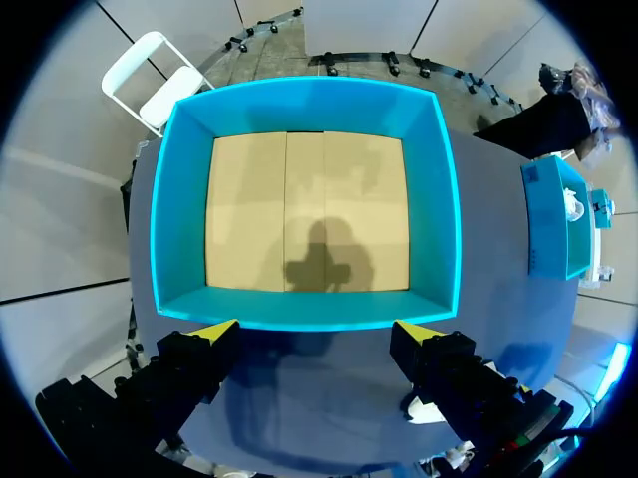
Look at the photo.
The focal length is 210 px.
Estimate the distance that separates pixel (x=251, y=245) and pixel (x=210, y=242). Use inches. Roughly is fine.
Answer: 3 inches
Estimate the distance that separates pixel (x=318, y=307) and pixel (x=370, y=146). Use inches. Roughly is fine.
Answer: 11 inches
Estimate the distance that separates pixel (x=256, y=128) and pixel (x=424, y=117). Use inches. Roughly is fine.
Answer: 11 inches
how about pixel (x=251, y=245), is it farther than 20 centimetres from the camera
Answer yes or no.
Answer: yes
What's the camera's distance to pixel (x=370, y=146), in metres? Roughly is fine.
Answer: 0.34 metres
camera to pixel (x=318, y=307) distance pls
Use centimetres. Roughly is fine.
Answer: 26 centimetres
